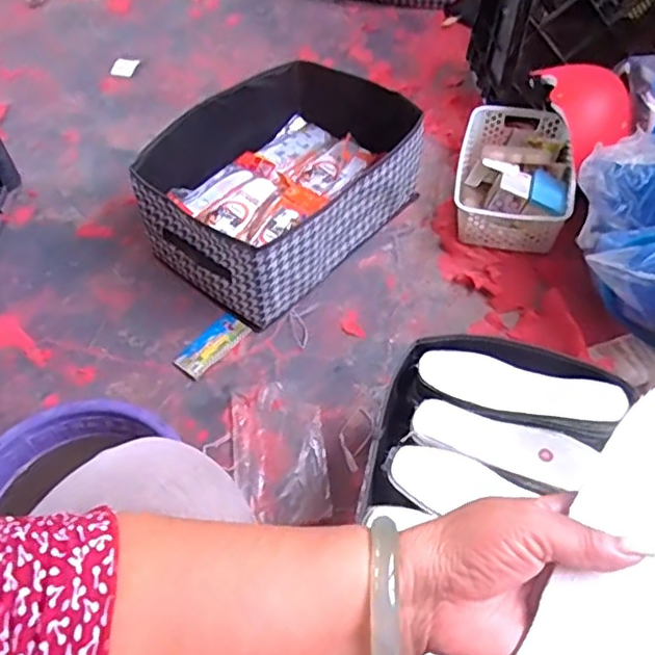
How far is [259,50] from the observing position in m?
1.499

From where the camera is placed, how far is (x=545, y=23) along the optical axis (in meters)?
1.128

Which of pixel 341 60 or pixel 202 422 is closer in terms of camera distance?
pixel 202 422

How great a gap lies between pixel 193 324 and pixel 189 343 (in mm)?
36

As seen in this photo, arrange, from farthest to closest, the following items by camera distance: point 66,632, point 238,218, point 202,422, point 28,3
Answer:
point 28,3 > point 238,218 > point 202,422 > point 66,632

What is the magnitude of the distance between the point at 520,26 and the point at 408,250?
0.449m

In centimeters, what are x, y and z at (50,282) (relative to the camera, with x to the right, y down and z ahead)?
(-48.3, -7.9, 109.9)

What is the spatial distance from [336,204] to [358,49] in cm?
77.5

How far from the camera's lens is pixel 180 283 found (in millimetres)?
1078

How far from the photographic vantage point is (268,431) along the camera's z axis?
0.900m

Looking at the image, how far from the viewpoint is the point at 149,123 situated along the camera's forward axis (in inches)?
55.06

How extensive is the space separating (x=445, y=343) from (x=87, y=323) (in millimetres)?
605

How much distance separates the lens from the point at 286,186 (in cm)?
111.3

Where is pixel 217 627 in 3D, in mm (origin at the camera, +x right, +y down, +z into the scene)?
(-48, 132, 278)

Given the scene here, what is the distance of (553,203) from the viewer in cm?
106.2

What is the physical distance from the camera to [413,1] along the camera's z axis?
5.279 feet

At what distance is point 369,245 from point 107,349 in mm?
475

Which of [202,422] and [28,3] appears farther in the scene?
[28,3]

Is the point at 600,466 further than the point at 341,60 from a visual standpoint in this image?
No

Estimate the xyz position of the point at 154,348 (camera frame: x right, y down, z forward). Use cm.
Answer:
(-27.6, 3.4, 100.5)

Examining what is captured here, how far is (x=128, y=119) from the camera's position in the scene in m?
1.395

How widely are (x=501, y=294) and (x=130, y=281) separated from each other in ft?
2.084

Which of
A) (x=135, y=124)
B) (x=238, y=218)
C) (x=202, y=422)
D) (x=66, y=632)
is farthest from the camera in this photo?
(x=135, y=124)
